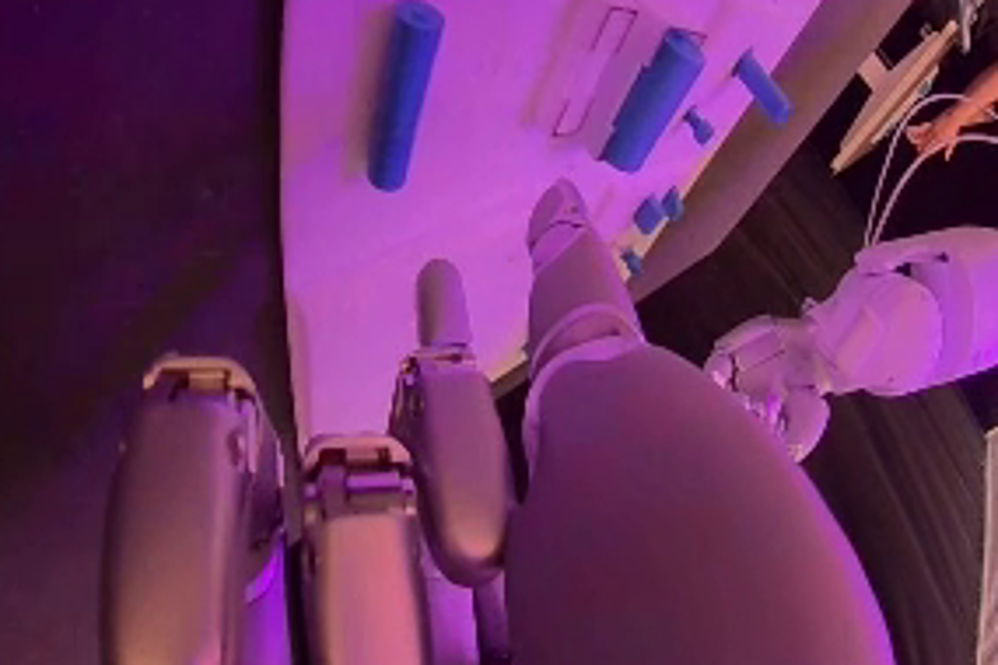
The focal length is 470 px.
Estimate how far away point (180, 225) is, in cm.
11.2
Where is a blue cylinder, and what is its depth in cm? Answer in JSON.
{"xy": [414, 36], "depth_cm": 10.8}
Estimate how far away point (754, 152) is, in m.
0.525
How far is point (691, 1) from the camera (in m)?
0.198
